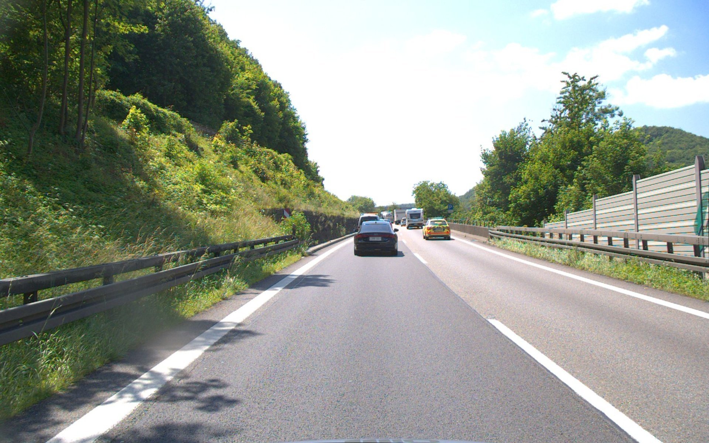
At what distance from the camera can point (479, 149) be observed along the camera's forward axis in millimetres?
50399

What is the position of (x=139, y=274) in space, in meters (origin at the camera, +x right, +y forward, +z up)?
(-3.73, 10.09, -0.92)

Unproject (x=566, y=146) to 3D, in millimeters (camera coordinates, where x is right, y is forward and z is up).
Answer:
(15008, 43375, 4966)

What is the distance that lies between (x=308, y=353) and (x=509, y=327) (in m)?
3.17

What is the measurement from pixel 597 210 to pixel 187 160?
1787 centimetres

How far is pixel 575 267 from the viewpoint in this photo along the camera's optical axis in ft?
61.9

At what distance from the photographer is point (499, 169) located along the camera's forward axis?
4915 cm

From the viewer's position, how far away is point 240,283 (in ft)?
42.1

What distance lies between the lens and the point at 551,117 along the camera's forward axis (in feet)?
175

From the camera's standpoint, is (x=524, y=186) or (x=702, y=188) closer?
(x=702, y=188)

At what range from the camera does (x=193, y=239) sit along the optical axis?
15665 millimetres

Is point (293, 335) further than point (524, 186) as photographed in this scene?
No

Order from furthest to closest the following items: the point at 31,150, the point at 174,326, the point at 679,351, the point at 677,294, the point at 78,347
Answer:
the point at 31,150
the point at 677,294
the point at 174,326
the point at 679,351
the point at 78,347

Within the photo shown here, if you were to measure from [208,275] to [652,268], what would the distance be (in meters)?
10.8

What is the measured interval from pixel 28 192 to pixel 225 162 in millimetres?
16488

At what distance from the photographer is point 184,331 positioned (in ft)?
26.9

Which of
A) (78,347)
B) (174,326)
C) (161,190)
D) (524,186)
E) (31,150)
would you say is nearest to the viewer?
(78,347)

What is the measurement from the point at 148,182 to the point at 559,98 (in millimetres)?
42810

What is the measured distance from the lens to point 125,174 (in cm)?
2048

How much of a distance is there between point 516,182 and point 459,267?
103 ft

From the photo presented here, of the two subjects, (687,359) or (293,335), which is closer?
(687,359)

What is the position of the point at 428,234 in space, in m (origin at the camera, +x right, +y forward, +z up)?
(4.80, 42.32, -1.16)

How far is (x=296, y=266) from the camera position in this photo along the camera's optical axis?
1933 cm
